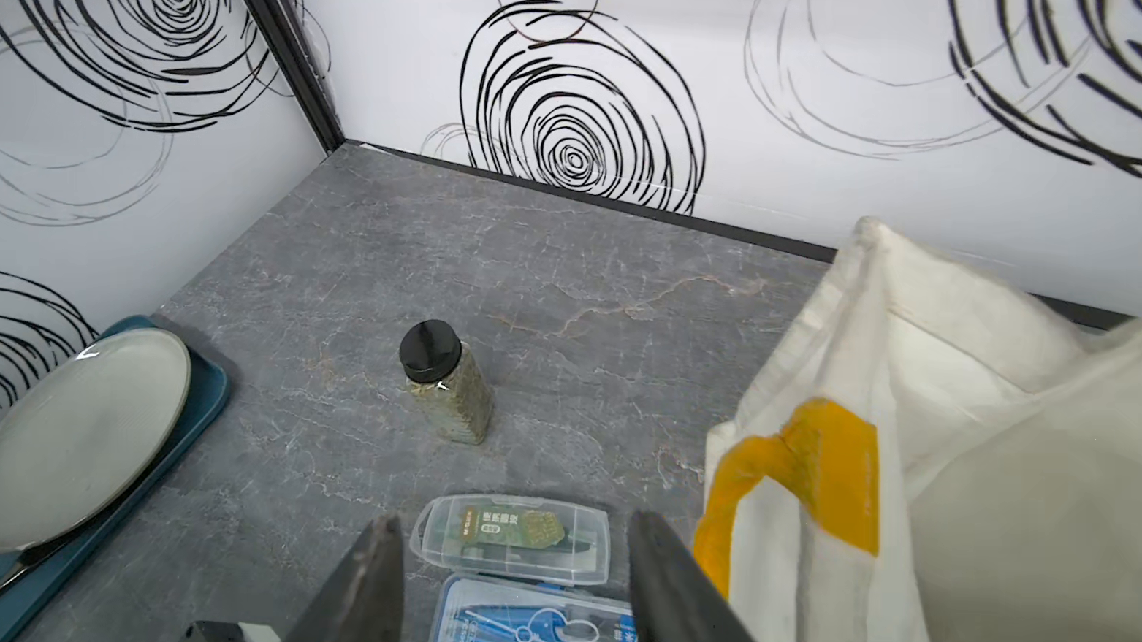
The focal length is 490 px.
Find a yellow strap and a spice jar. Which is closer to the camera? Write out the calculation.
Yellow strap: at (820, 456), depth ≈ 15.4 cm
Spice jar: at (450, 389), depth ≈ 34.5 cm
Comparison: 15.4 < 34.5
Answer: yellow strap
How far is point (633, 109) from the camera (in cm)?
51.0
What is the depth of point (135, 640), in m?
0.354
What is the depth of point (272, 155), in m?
0.737
